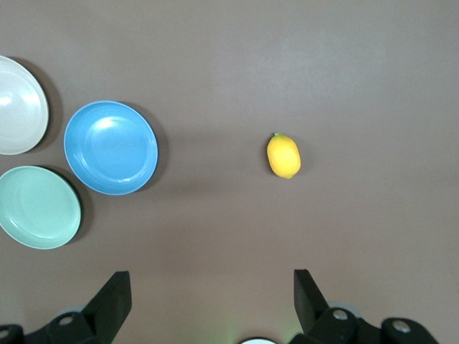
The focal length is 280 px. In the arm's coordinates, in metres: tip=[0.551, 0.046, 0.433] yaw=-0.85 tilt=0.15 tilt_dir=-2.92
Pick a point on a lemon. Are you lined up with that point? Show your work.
Lemon: pixel (284, 158)
Where the gripper would land: (238, 151)
Error right in the picture ≈ 0.089 m
Error up in the picture ≈ -0.003 m
Picture right, in the arm's axes = (cos(yaw), sin(yaw)) = (cos(-0.85), sin(-0.85)) = (0.660, -0.751)
Picture up, in the arm's axes = (-sin(yaw), cos(yaw)) = (0.751, 0.660)
Move = error right × picture right + error up × picture up = 0.089 × (0.660, -0.751) + (-0.003) × (0.751, 0.660) = (0.056, -0.069) m
Goal = tip + move = (0.551, 0.046) + (0.056, -0.069) = (0.607, -0.023) m
Length of the move = √(0.056² + (-0.069)²) = 0.089 m
Lined up (within 0.02 m)? 0.089 ≥ 0.02, so no
